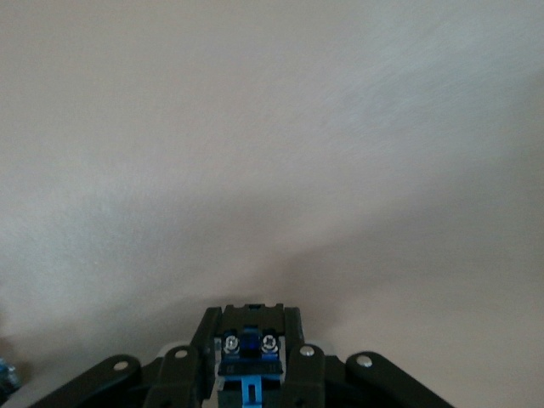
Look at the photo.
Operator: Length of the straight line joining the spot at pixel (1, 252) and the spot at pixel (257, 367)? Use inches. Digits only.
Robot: 7.3
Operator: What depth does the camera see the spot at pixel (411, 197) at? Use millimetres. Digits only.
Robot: 194
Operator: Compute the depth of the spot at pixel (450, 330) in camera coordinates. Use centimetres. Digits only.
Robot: 20.3
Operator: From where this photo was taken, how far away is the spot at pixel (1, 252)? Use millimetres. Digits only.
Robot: 205
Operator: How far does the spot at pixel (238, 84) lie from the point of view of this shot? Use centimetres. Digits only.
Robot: 18.9
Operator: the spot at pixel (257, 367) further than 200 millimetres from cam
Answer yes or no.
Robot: No.
